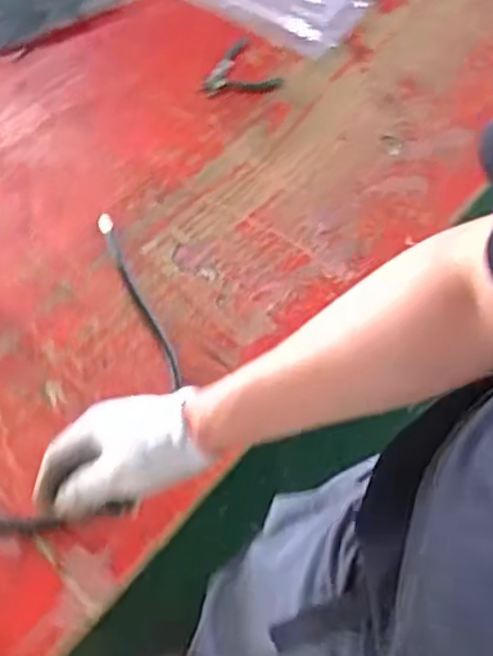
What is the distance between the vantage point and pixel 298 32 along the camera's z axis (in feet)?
3.566

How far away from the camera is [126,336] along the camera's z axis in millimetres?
843

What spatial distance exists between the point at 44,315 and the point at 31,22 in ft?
1.478

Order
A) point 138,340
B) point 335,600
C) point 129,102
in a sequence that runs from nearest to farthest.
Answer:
point 335,600 < point 138,340 < point 129,102

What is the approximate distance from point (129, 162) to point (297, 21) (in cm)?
35.4

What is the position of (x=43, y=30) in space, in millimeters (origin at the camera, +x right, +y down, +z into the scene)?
(-288, -421, 1019)

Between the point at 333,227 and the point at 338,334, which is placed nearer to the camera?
the point at 338,334

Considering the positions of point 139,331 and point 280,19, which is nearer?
point 139,331

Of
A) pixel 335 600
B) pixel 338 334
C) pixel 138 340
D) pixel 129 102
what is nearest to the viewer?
pixel 338 334

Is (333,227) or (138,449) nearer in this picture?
(138,449)

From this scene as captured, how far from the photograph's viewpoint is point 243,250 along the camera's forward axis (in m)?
0.911

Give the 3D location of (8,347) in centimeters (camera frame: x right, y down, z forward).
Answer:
(-26.8, 2.0, 82.8)

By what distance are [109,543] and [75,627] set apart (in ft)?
0.265

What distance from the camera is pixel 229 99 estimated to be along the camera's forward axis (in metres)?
1.009

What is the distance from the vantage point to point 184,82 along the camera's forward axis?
1.034 m

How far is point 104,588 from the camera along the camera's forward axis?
738mm

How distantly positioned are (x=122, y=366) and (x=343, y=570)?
0.345 metres

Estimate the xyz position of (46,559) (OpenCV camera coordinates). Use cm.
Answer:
(-19.6, 22.4, 73.7)

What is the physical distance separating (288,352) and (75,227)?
0.450 m

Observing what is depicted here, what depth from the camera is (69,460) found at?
587 millimetres

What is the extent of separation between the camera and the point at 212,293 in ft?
2.871

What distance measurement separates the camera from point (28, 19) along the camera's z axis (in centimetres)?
101.1

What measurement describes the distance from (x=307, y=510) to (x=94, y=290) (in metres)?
0.362
